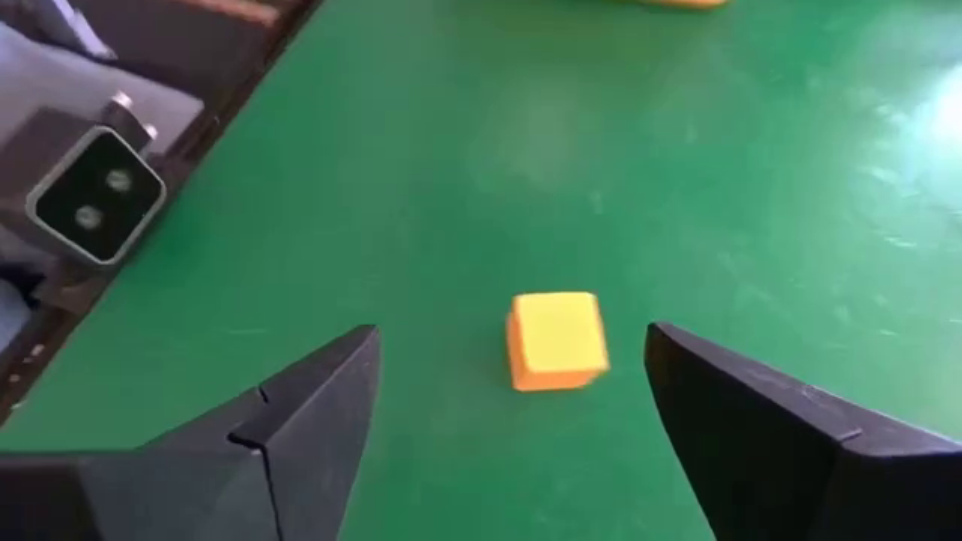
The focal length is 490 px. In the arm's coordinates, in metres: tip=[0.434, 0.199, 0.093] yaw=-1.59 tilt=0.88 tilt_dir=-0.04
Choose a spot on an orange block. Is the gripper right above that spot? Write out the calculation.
Orange block: at (559, 338)
Going straight down, the gripper lands at: (499, 433)
Offset right in the picture ~ 0.020 m
Offset up in the picture ~ 0.027 m
Picture right, in the arm's axes = (cos(yaw), sin(yaw)) = (cos(-1.59), sin(-1.59)) = (-0.019, -1.000)
Picture up, in the arm's axes = (-sin(yaw), cos(yaw)) = (1.000, -0.019)
Move = offset right * picture right + offset up * picture up = 0.020 * (-0.019, -1.000) + 0.027 * (1.000, -0.019) = (0.027, -0.021) m
New position = tip + move = (0.434, 0.199) + (0.027, -0.021) = (0.461, 0.178) m
Distance to move = sqrt(0.027**2 + (-0.021)**2) = 0.034 m
Lined up (within 0.02 m)? 0.034 >= 0.02, so no
